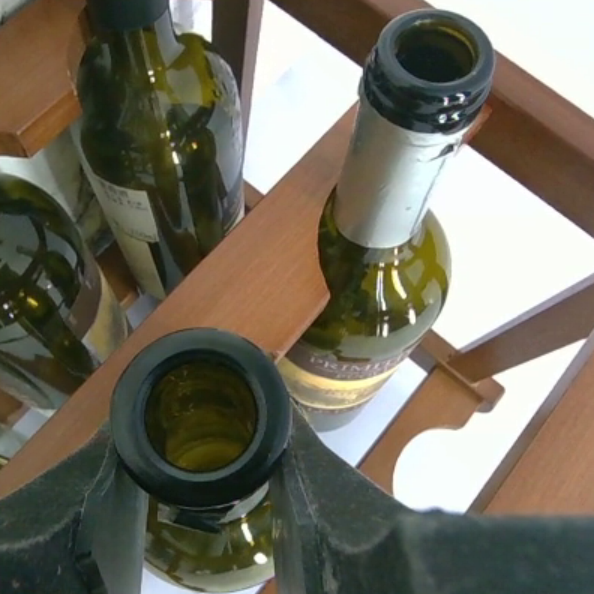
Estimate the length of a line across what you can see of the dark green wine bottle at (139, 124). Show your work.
Physical span ≈ 6.9 cm
Endpoints: (82, 128), (240, 119)
Span in the image = √((240 - 82)² + (128 - 119)²) = 158 px
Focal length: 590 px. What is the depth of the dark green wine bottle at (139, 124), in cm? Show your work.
Depth = focal length × physical span / span in the image = 590 × 6.9 / 158 = 25.8 cm
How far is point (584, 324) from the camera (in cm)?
26.0
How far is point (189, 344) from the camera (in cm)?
11.4
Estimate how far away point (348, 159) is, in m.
0.167
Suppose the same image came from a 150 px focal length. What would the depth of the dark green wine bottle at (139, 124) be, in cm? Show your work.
Depth = focal length × physical span / span in the image = 150 × 6.9 / 158 = 6.6 cm
